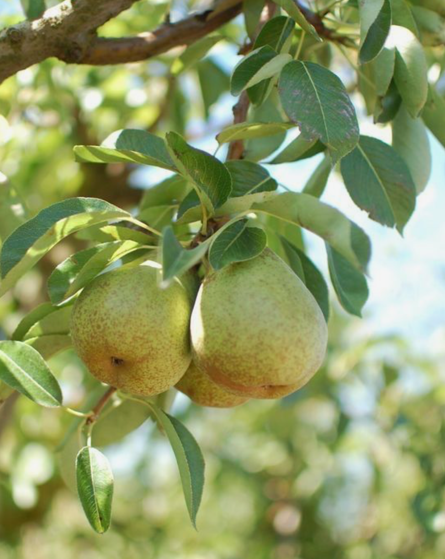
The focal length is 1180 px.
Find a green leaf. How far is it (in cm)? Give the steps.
Pixel: (184, 460)
Edges: (156, 406), (195, 524)
Size in the image = √((195 − 156)² + (524 − 406)²) = 124 px
Physical size ≈ 6.7 cm
Distance from the camera = focal length × physical size ÷ size in the image = 1180 × 6.7 ÷ 124 = 63.8 cm
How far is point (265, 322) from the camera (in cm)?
57.6
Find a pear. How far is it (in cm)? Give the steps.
Pixel: (257, 329)
Edges: (229, 265), (287, 393)
Size in the image = √((287 − 229)² + (393 − 265)²) = 141 px
Physical size ≈ 7.0 cm
Distance from the camera = focal length × physical size ÷ size in the image = 1180 × 7.0 ÷ 141 = 58.6 cm
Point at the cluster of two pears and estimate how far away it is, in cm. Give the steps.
Pixel: (205, 329)
Edges: (71, 331), (325, 333)
Size in the image = √((325 − 71)² + (333 − 331)²) = 254 px
Physical size ≈ 12.8 cm
Distance from the camera = focal length × physical size ÷ size in the image = 1180 × 12.8 ÷ 254 = 59.5 cm
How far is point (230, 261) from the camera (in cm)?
58.5
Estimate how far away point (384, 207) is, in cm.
66.6
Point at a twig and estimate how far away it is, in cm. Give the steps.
Pixel: (100, 406)
Edges: (87, 425), (113, 387)
Size in the image = √((113 − 87)² + (425 − 387)²) = 46 px
Physical size ≈ 2.7 cm
Distance from the camera = focal length × physical size ÷ size in the image = 1180 × 2.7 ÷ 46 = 69.3 cm
